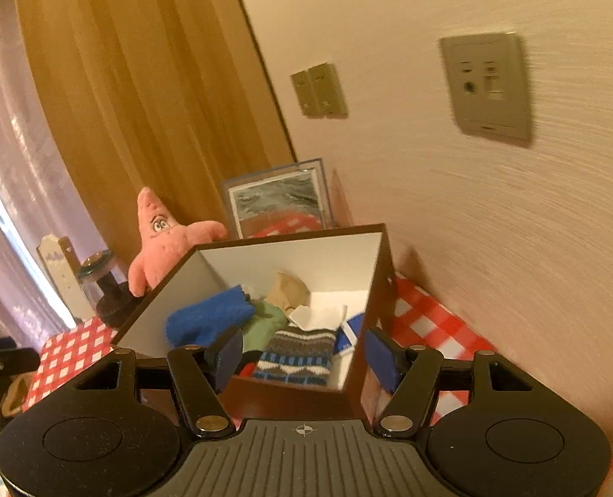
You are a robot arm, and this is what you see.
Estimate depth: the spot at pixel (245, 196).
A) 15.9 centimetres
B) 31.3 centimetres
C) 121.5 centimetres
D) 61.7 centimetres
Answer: D) 61.7 centimetres
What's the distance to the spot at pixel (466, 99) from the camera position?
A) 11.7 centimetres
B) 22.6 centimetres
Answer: B) 22.6 centimetres
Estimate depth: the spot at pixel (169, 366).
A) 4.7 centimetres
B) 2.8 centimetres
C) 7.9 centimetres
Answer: C) 7.9 centimetres
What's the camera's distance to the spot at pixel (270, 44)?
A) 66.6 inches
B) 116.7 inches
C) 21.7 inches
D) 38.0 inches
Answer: C) 21.7 inches
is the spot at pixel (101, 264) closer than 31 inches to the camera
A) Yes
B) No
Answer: A) Yes
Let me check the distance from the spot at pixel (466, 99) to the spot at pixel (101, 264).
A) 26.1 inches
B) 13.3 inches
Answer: A) 26.1 inches
